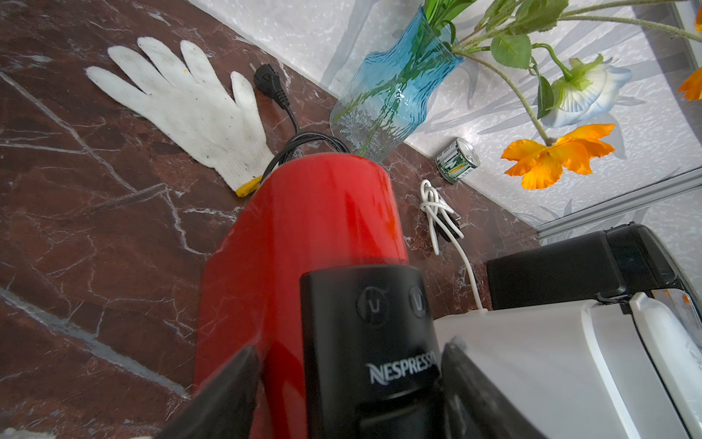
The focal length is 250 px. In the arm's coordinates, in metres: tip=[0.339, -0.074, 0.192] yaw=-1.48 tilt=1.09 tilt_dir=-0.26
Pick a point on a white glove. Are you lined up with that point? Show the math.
White glove: pixel (213, 125)
Where the gripper would land if lowered vertically: (243, 363)
Error right in the image: about -0.083 m
Error up in the image: about 0.234 m
Image right, in the arm's axes = (cos(yaw), sin(yaw)) = (cos(-1.48), sin(-1.48)) = (0.091, -0.996)
Image up, in the arm's axes = (-sin(yaw), cos(yaw)) = (0.996, 0.091)
Move = error right * image right + error up * image up = -0.083 * (0.091, -0.996) + 0.234 * (0.996, 0.091) = (0.226, 0.104) m
Target = tip + move = (0.339, -0.074) + (0.226, 0.104) = (0.565, 0.030) m
Length of the move = sqrt(0.226^2 + 0.104^2) = 0.249 m
Lined up (within 0.02 m)? 0.249 >= 0.02, so no
